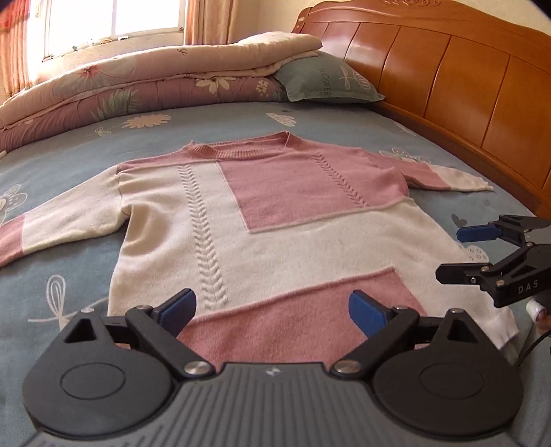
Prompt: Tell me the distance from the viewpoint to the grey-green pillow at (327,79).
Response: roughly 806 mm

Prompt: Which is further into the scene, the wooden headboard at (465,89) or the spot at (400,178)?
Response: the wooden headboard at (465,89)

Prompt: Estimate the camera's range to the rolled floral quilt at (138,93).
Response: roughly 666 mm

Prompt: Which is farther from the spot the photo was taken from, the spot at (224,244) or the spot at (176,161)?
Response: the spot at (176,161)

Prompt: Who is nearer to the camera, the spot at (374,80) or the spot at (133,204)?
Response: the spot at (133,204)

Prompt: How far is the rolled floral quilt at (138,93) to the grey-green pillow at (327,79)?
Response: roughly 664 mm

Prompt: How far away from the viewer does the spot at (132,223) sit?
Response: roughly 268 mm

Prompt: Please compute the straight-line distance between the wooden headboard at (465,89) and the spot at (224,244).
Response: roughly 920 mm

